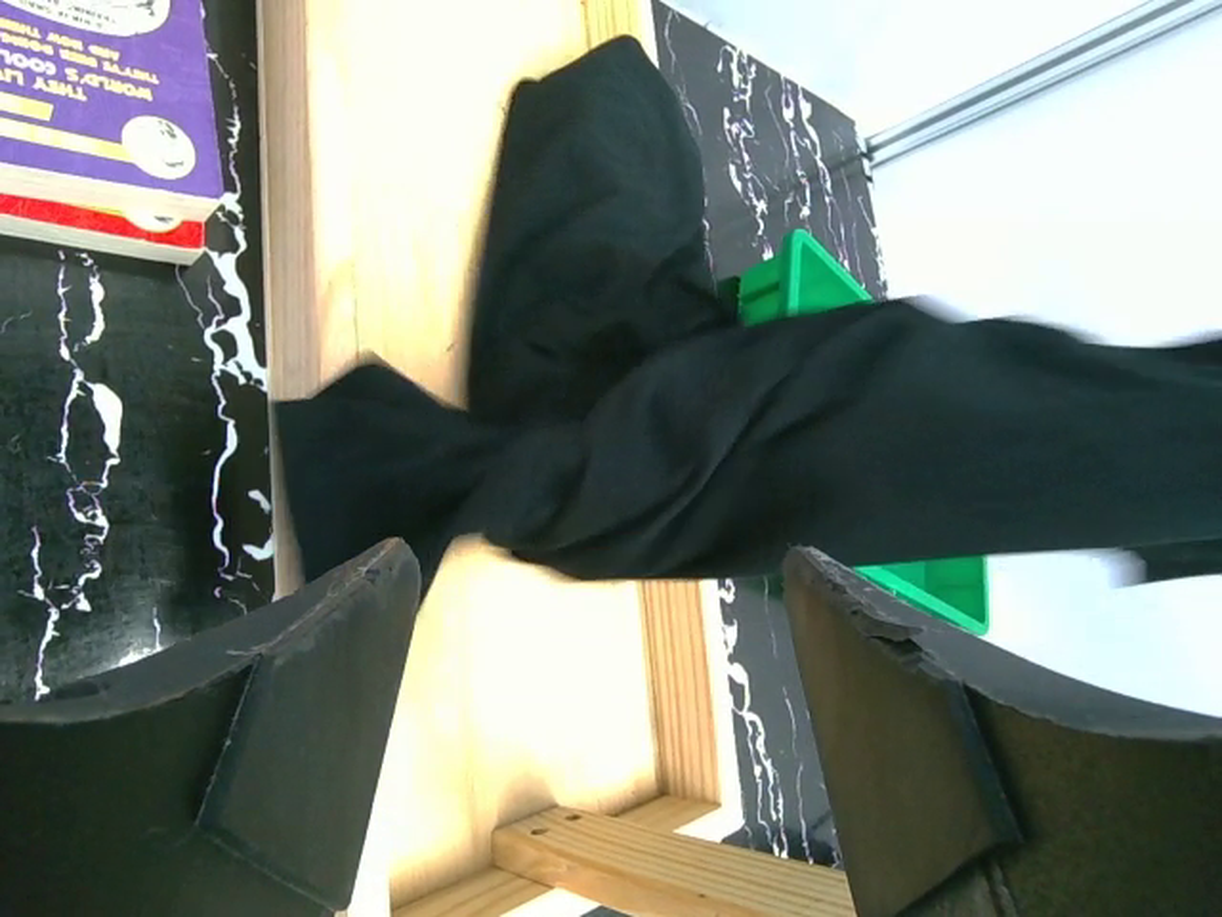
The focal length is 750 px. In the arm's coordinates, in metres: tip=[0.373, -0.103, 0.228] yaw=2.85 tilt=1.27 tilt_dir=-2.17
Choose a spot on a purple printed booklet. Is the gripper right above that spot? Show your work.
Purple printed booklet: at (107, 119)
Spot straight below the gripper: (229, 615)
Offset right in the image ≈ -0.080 m
Offset up in the image ≈ 0.165 m
Image right, in the arm's axes = (cos(yaw), sin(yaw)) = (cos(2.85), sin(2.85)) = (-0.958, 0.287)
Image up, in the arm's axes = (-sin(yaw), cos(yaw)) = (-0.287, -0.958)
Move = offset right × image right + offset up × image up = -0.080 × (-0.958, 0.287) + 0.165 × (-0.287, -0.958) = (0.029, -0.181) m
Goal = tip + move = (0.373, -0.103) + (0.029, -0.181) = (0.402, -0.284) m
Distance to move = √(0.029² + (-0.181)²) = 0.183 m
Lined up (within 0.02 m)? 0.183 ≥ 0.02, so no
